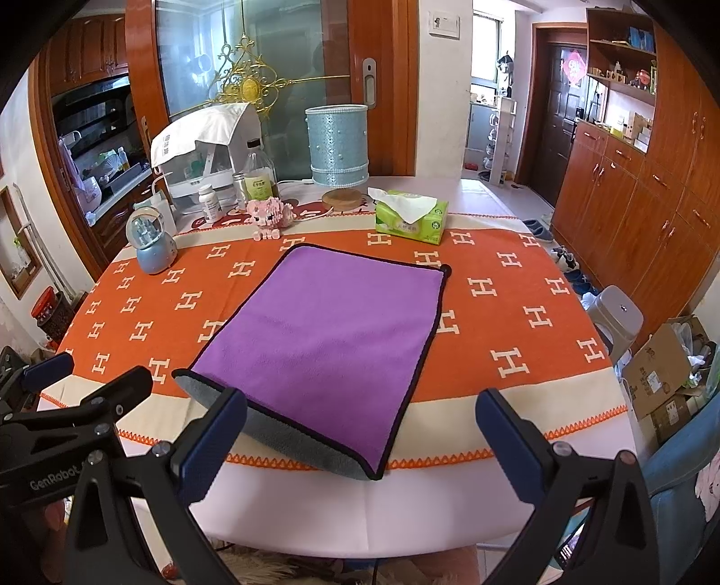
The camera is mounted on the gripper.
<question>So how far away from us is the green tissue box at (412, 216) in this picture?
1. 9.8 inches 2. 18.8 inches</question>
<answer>2. 18.8 inches</answer>
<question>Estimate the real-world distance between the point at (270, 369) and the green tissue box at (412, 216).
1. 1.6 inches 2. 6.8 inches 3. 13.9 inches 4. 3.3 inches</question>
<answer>3. 13.9 inches</answer>
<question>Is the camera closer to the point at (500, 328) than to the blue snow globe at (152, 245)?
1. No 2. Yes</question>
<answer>2. Yes</answer>
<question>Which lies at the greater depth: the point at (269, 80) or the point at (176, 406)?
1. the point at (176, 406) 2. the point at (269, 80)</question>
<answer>2. the point at (269, 80)</answer>
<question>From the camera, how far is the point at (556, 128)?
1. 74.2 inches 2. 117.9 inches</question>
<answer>1. 74.2 inches</answer>
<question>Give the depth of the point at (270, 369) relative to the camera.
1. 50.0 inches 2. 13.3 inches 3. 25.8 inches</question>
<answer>2. 13.3 inches</answer>
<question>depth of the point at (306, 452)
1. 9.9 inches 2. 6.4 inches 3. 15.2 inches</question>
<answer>1. 9.9 inches</answer>
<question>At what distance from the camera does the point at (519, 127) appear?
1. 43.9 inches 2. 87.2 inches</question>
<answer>2. 87.2 inches</answer>
